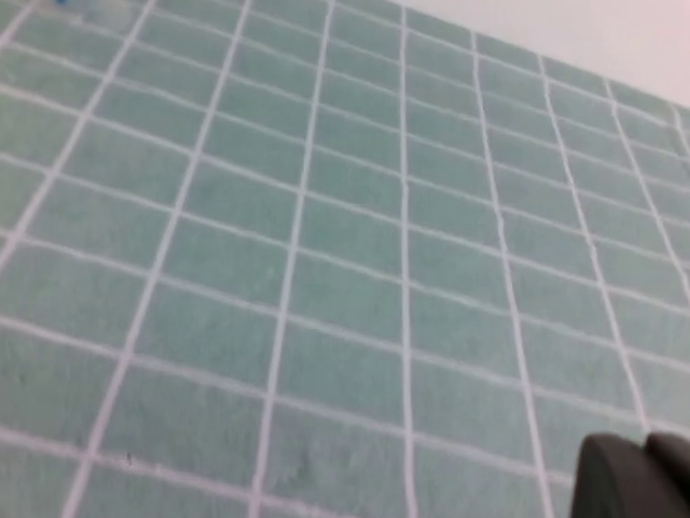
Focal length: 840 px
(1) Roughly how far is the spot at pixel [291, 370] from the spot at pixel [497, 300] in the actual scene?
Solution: About 11.4 centimeters, straight-line.
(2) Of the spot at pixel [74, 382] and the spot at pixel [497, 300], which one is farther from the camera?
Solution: The spot at pixel [497, 300] is deeper.
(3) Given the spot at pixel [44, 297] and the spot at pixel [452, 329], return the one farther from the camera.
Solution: The spot at pixel [452, 329] is more distant.
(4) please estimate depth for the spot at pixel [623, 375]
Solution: 35.8 centimeters or so.
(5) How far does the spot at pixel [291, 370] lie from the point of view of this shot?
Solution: Looks like 29.2 centimeters.
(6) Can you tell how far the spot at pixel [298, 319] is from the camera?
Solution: Its depth is about 31.2 centimeters.
